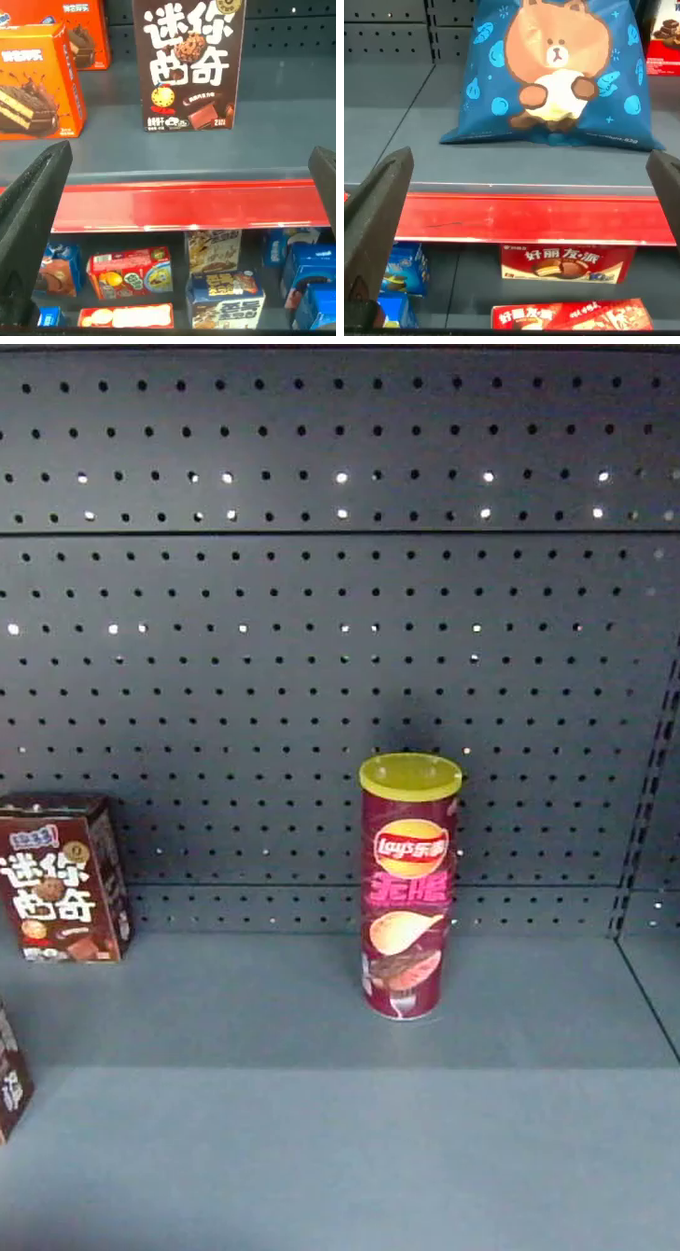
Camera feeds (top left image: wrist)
Quick one: the red edge strip at pixel (175, 201) or point (57, 182), which is farther out from the camera? Answer in a sentence.
In terms of distance to the camera, between point (57, 182) and the red edge strip at pixel (175, 201) the larger belongs to the red edge strip at pixel (175, 201).

Is it the case that point (122, 33) is closer to the camera than point (3, 43)?
no

In terms of depth, which comes first from the camera: point (229, 122) or point (241, 200)? Answer in a sentence.
Looking at point (229, 122) and point (241, 200), what sits nearer the lens is point (241, 200).

